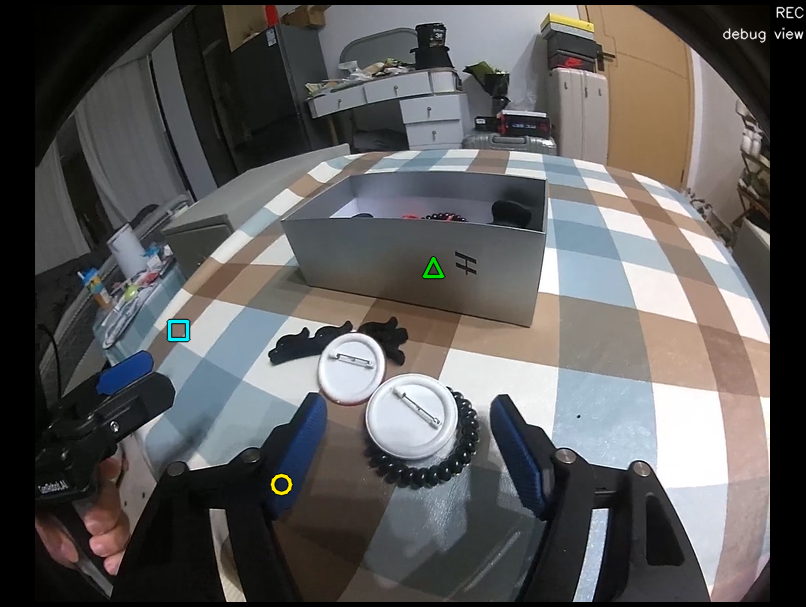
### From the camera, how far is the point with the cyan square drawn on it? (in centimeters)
22.8 centimeters

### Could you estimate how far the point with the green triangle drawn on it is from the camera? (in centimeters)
16.2 centimeters

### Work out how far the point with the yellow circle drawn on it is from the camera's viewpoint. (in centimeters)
6.5 centimeters

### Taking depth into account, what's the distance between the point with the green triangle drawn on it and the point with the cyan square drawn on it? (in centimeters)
27.3 centimeters

